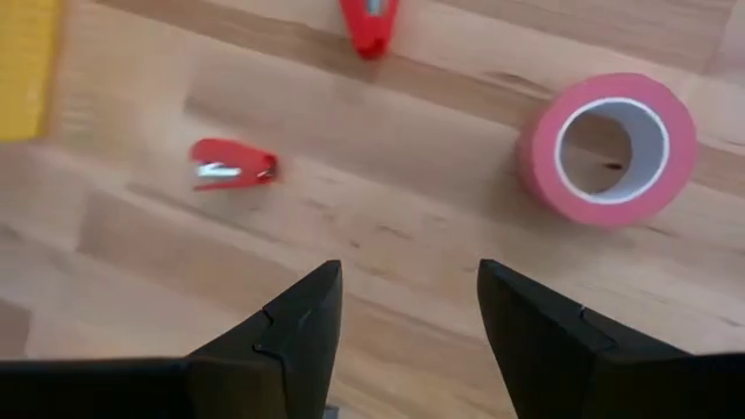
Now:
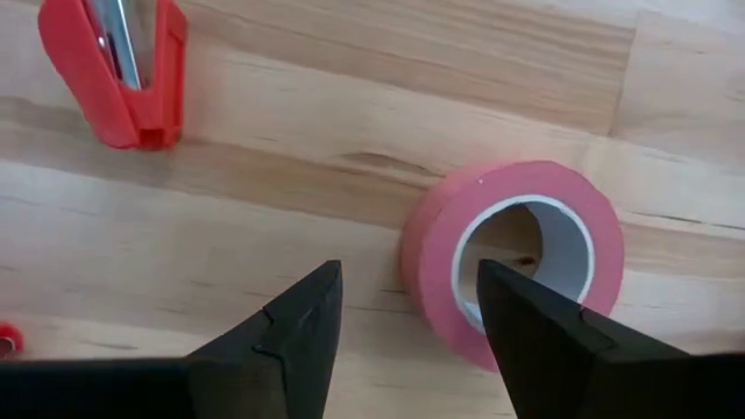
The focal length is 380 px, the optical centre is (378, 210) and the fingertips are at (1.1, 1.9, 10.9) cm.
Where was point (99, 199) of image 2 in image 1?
[338, 88]
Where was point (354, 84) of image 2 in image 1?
[504, 25]
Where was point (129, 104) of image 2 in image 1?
[372, 22]
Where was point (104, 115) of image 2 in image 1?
[359, 28]
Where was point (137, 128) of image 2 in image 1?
[374, 37]
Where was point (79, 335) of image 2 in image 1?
[310, 171]
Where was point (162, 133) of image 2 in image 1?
[384, 42]
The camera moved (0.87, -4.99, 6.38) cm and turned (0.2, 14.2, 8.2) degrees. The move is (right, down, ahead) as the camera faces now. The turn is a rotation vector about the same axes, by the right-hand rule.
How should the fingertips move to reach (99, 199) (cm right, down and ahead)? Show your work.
In image 1: (338, 88)
Lens distortion: small
With the camera's turn undone = (338, 88) rotated by (-0.2, -14.2, -8.2) degrees = (220, 96)
Parallax in x = 220 − 99 = 121 px
Pixels from centre = 220 − 378 = -158 px
Depth = (focal length × move right − pixels from centre × move ahead) / parallax = (380 × 0.87 − (-158) × 6.38) / 121 = (330.6 − (-1008.04)) / 121 = 1338.64 / 121 = 11.1 cm
Right of the camera ≈ -8.3 cm
Down from the camera ≈ -0.3 cm
From the fingertips = (right, down, depth) − fingertips = (-8.3, -0.3, 11.1) − (1.1, 1.9, 10.9) = (-9.4, -2.2, 0.2) cm
Would the fingertips close on that exact spot? no
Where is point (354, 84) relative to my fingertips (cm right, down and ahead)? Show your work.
In image 1: (504, 25)
Lens distortion: small
With the camera's turn undone = (504, 25) rotated by (-0.2, -14.2, -8.2) degrees = (380, 25)
Parallax in y = 25 − 84 = -59 px
Pixels from centre = 25 − 210 = -185 px
Depth = (focal length × move down − pixels from centre × move ahead) / parallax = (380 × (-4.99) − (-185) × 6.38) / (-59) = (-1896.2 − (-1180.3)) / (-59) = -715.9 / (-59) = 12.1 cm
Right of the camera = (x − centre x) × depth / focal length = (354 − 378) × 12.1 / 380 = -0.8 cm
Down from the camera = (y − centre y) × depth / focal length = (84 − 210) × 12.1 / 380 = -4.0 cm
From the fingertips = (right, down, depth) − fingertips = (-0.8, -4.0, 12.1) − (1.1, 1.9, 10.9) = (-1.9, -5.9, 1.2) cm
Would the fingertips close on that exact spot? no
